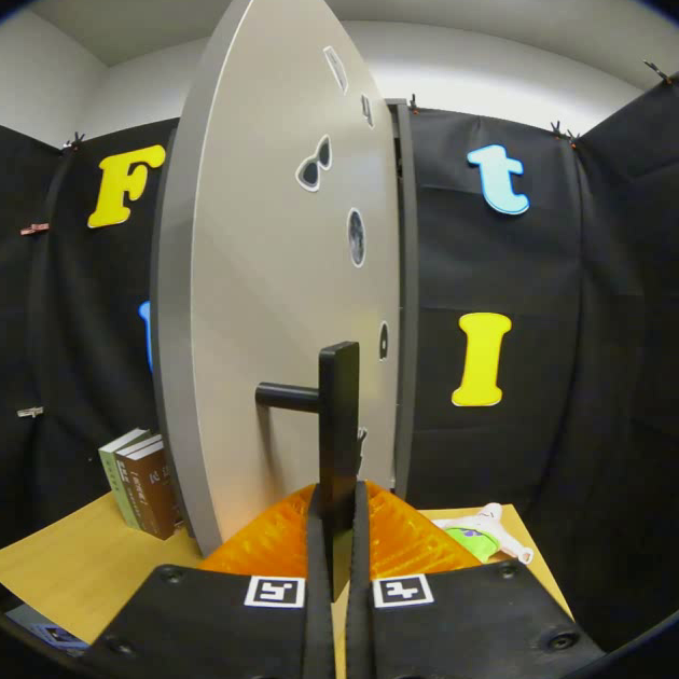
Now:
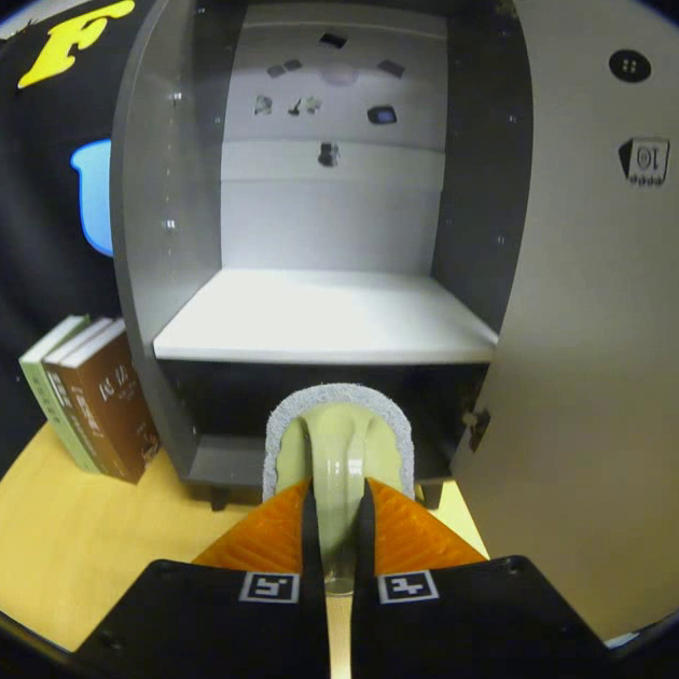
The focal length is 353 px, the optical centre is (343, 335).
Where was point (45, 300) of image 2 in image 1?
[119, 410]
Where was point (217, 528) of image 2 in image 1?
hidden
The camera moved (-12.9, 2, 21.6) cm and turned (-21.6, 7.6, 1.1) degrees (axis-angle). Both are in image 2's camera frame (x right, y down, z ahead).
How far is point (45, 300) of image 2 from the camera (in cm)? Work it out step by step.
Match in image 1: (119, 410)
Lens distortion: too large to triangulate
Depth by eye ≈ 56.7 cm
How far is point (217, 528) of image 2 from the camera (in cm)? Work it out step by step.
Match in image 1: hidden, so can't triangulate
Depth by eye ≈ 38.7 cm
